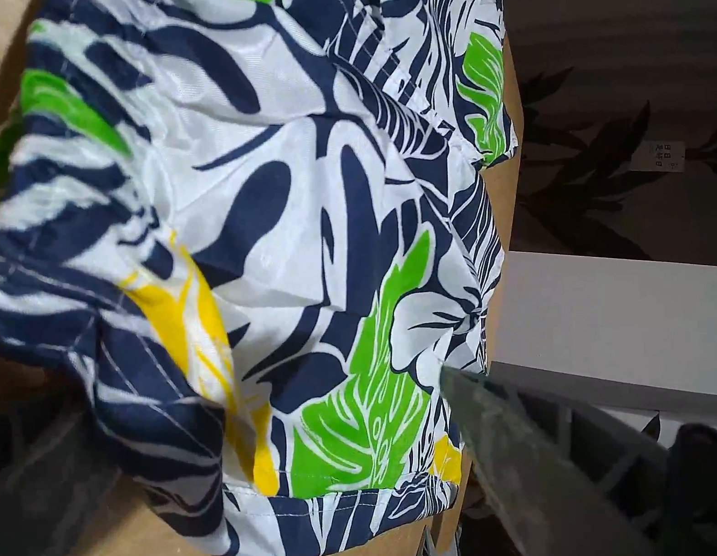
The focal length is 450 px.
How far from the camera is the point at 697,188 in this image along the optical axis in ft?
3.393

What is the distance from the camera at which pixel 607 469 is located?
0.235 feet

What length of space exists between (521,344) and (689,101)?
2.993 feet

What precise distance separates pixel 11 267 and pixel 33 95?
25 millimetres

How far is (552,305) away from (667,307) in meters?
0.182

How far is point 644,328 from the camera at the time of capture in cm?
72.2

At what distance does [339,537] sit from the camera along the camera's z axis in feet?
0.708

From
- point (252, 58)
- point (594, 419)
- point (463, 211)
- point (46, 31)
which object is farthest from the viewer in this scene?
point (463, 211)

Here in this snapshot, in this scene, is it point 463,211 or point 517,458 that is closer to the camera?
point 517,458

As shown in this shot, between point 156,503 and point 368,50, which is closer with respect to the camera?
point 156,503

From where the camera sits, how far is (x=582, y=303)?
2.527ft

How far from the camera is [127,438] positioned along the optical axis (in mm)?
85

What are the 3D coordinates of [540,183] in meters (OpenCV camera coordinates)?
(0.483, -0.245, 1.179)

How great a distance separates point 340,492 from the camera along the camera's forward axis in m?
0.208

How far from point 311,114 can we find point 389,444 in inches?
7.67

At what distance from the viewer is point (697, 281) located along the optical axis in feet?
2.308

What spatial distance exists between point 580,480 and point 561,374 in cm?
77.3

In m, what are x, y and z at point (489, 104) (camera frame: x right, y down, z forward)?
(0.107, -0.138, 0.353)

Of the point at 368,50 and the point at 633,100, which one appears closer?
the point at 368,50

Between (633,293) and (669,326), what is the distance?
7.7 cm

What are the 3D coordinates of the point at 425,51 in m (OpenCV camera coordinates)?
(0.037, -0.118, 0.226)

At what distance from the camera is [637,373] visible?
2.333ft

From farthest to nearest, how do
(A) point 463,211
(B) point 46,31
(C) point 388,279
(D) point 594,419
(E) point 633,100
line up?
1. (E) point 633,100
2. (A) point 463,211
3. (C) point 388,279
4. (D) point 594,419
5. (B) point 46,31
